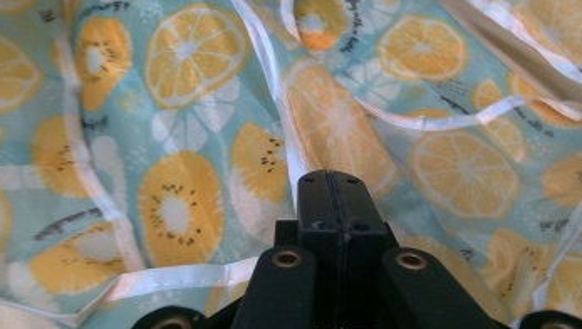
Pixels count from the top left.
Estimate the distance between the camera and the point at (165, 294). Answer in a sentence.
In camera coordinates, the point at (165, 294) has a depth of 125 mm.
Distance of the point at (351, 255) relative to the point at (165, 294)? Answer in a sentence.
The distance of the point at (165, 294) from the point at (351, 255) is about 80 mm.
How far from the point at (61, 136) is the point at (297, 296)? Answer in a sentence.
The segment joining the point at (297, 296) and the point at (61, 136) has a length of 160 mm.
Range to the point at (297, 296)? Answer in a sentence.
The distance from the camera to the point at (297, 296) is 60 mm.
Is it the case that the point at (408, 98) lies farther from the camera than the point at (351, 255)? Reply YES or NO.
YES
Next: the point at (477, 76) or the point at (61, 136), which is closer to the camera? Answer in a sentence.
Checking the point at (477, 76) against the point at (61, 136), the one with less depth is the point at (61, 136).
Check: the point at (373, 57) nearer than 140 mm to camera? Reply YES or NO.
NO
